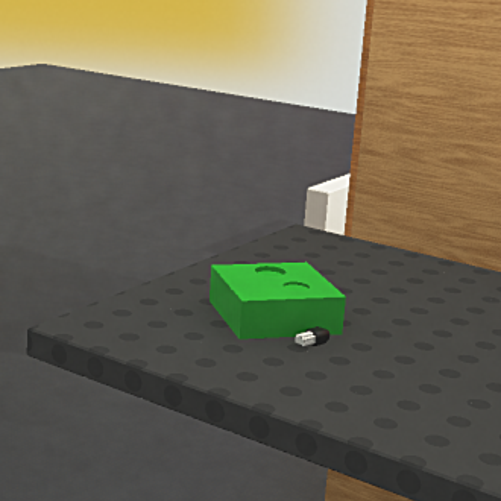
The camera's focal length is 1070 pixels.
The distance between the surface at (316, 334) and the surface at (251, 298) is 70 millimeters.
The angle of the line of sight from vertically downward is 73°.
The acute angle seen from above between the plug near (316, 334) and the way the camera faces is 48°.
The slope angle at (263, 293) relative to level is 2°.
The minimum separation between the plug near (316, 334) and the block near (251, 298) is 8 millimeters.
